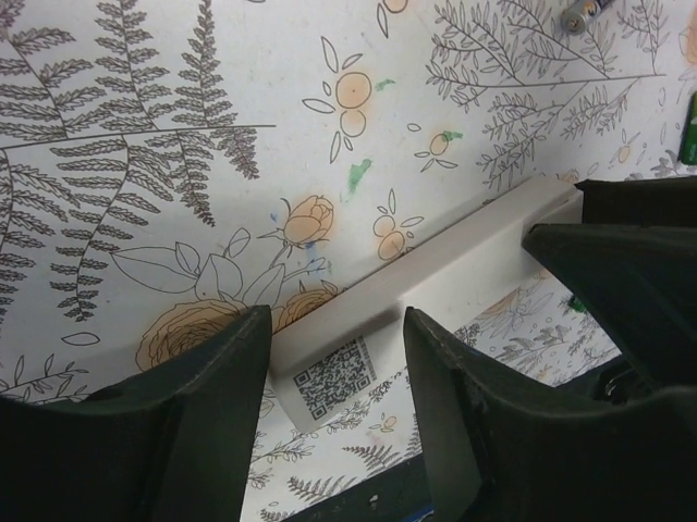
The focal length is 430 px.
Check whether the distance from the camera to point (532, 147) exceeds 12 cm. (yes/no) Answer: Yes.
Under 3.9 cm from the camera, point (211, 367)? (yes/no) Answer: No.
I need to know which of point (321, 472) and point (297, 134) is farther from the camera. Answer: point (321, 472)
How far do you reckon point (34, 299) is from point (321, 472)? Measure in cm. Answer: 15.1
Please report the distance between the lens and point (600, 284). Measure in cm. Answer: 15.6
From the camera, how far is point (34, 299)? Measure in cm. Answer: 11.2
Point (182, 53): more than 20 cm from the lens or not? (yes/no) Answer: No.
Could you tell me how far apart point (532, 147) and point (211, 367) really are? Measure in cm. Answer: 16.3
